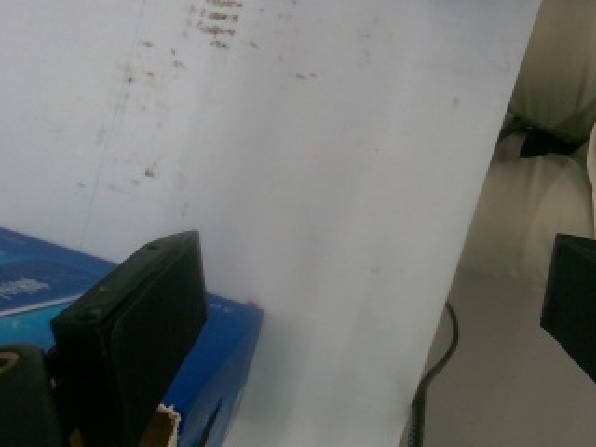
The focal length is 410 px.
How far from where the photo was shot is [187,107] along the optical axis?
328mm

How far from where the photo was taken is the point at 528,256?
0.409 m

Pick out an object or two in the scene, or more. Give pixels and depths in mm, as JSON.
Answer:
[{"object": "box", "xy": [23, 270], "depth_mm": 267}]

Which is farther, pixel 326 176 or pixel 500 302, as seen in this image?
pixel 500 302

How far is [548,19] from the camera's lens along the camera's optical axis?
0.413 metres

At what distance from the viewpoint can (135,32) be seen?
33.1 centimetres

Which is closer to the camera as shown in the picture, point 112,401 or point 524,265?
point 112,401

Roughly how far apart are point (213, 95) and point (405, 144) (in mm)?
155

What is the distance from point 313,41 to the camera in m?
0.313

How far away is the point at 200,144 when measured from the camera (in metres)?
0.328

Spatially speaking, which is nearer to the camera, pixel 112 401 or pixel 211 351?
pixel 112 401

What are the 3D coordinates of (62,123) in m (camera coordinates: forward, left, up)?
(0.343, 0.189, 0.081)

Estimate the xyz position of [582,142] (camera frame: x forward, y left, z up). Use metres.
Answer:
(0.455, -0.342, 0.098)

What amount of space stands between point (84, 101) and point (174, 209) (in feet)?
0.370

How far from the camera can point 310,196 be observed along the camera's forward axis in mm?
318

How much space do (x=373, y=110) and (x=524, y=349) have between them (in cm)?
84.2

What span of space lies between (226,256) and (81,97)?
17.3cm

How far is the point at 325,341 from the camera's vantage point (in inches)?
12.66
